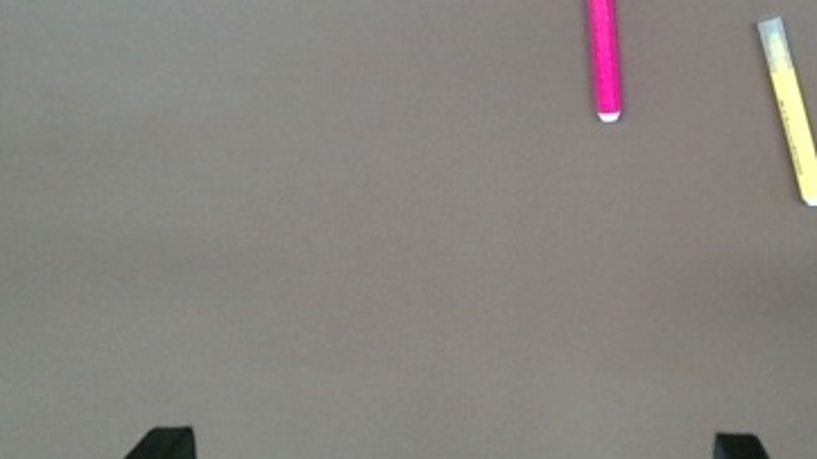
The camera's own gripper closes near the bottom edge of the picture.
Left or right: where is the magenta pen near x=603, y=35 relative to the jaws? Return JSON.
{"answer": "right"}

How far must the jaws travel forward to reach the level of the magenta pen near x=603, y=35 in cm? A rough figure will do. Return JSON.
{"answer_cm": 43}

How far above or below the gripper's pointing line is the magenta pen near x=603, y=35 in the wrist camera image in cm? A rough figure will do. Return JSON. Positive means down.
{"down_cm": -8}

